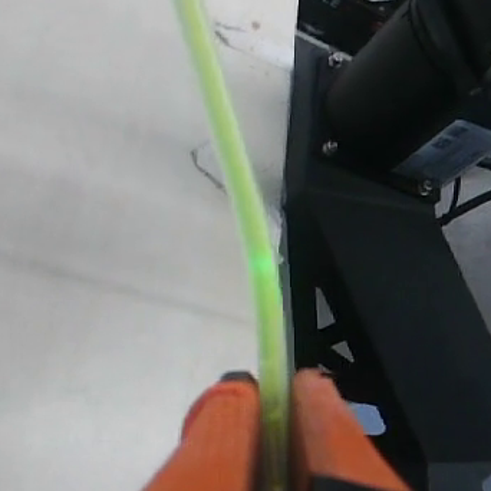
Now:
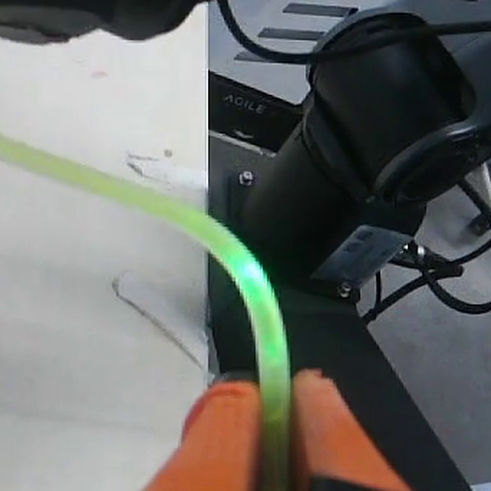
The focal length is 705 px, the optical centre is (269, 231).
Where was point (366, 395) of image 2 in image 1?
[433, 298]
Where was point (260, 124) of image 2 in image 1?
[333, 20]
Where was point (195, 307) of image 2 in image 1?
[272, 188]
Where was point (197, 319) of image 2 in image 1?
[273, 200]
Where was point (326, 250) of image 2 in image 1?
[415, 144]
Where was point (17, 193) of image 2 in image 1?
[101, 50]
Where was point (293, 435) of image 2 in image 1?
on the gripper
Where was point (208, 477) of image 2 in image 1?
on the gripper
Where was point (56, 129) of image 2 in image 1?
out of view
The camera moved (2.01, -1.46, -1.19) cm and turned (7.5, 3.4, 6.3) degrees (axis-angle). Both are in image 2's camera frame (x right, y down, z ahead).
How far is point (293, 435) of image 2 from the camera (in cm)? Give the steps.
In image 1: it moves with the camera, so can't triangulate
Depth by eye ~ 9.7 cm
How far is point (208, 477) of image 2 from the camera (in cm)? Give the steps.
In image 1: it moves with the camera, so can't triangulate
Depth by eye ~ 8.2 cm
